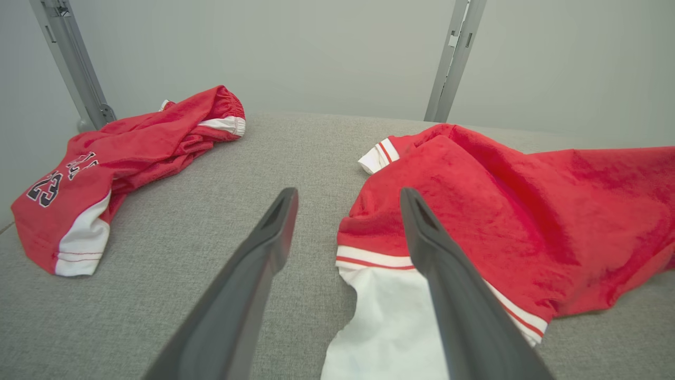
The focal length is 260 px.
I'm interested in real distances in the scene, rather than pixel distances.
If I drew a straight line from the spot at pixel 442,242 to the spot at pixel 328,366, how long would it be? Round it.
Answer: My estimate is 0.13 meters.
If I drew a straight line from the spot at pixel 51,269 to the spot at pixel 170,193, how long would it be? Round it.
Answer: My estimate is 0.11 meters.
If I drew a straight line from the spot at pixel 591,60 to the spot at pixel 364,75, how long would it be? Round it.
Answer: My estimate is 0.64 meters.
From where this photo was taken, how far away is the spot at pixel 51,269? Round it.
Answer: Looks like 0.18 meters.
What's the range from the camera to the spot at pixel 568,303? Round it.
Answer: Roughly 0.19 meters from the viewpoint.
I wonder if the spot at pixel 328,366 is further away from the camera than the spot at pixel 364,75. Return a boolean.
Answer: False
